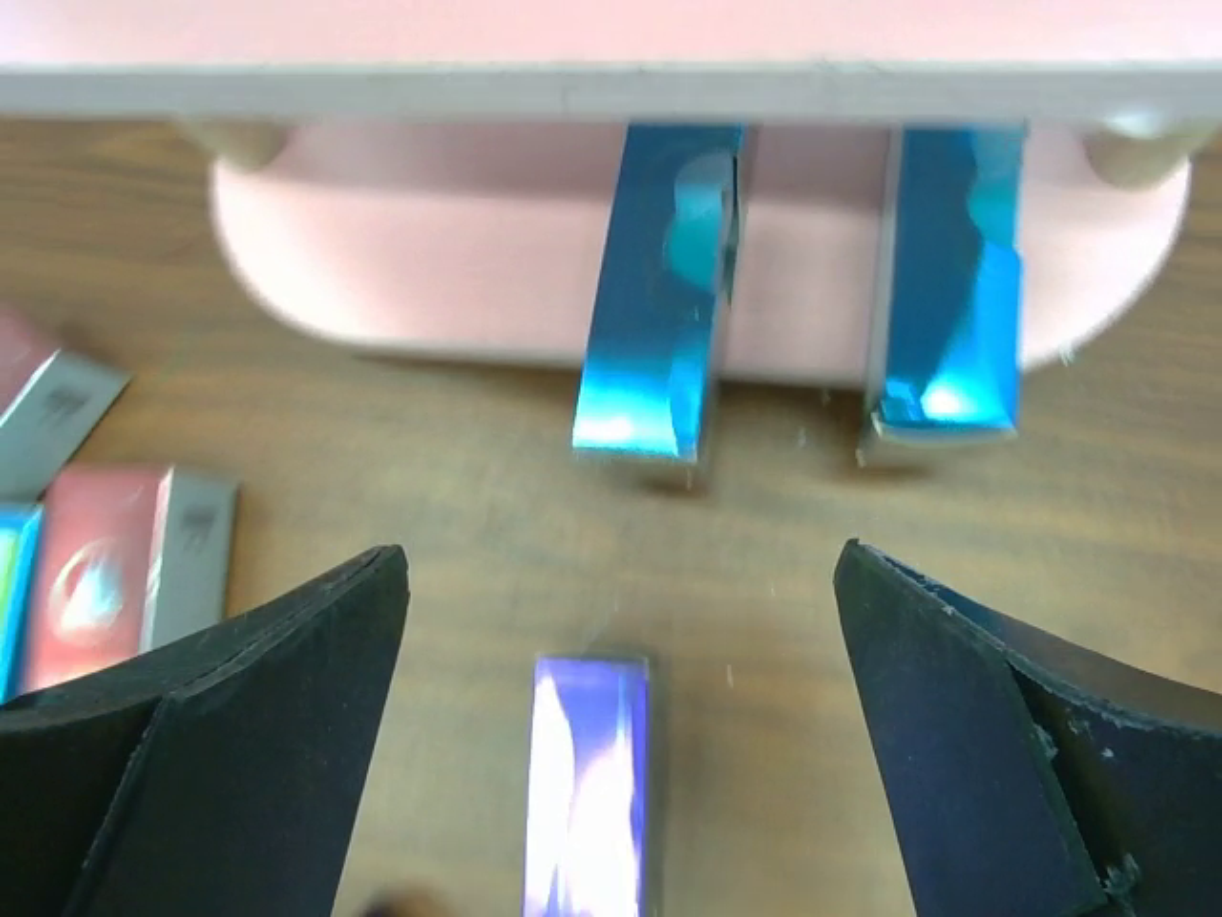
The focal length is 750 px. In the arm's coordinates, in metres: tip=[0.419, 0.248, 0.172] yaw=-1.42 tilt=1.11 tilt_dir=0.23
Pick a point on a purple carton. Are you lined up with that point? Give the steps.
Purple carton: at (587, 784)
Going straight down, the gripper lands at: (686, 603)
Error right in the image ≈ -0.030 m
Error up in the image ≈ -0.061 m
Image right, in the arm's axes = (cos(yaw), sin(yaw)) = (cos(-1.42), sin(-1.42)) = (0.150, -0.989)
Image up, in the arm's axes = (-sin(yaw), cos(yaw)) = (0.989, 0.150)
Move = error right * image right + error up * image up = -0.030 * (0.150, -0.989) + (-0.061) * (0.989, 0.150) = (-0.065, 0.021) m
Target = tip + move = (0.419, 0.248) + (-0.065, 0.021) = (0.354, 0.269) m
Distance to move = sqrt((-0.065)^2 + 0.021^2) = 0.068 m
Lined up (within 0.02 m)? 0.068 >= 0.02, so no
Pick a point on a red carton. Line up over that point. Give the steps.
Red carton: at (134, 558)
Going straight down, the gripper lands at: (686, 603)
Error right in the image ≈ -0.213 m
Error up in the image ≈ 0.016 m
Image right, in the arm's axes = (cos(yaw), sin(yaw)) = (cos(-1.42), sin(-1.42)) = (0.150, -0.989)
Image up, in the arm's axes = (-sin(yaw), cos(yaw)) = (0.989, 0.150)
Move = error right * image right + error up * image up = -0.213 * (0.150, -0.989) + 0.016 * (0.989, 0.150) = (-0.016, 0.213) m
Target = tip + move = (0.419, 0.248) + (-0.016, 0.213) = (0.403, 0.461) m
Distance to move = sqrt((-0.016)^2 + 0.213^2) = 0.214 m
Lined up already (within 0.02 m)? 0.214 >= 0.02, so no
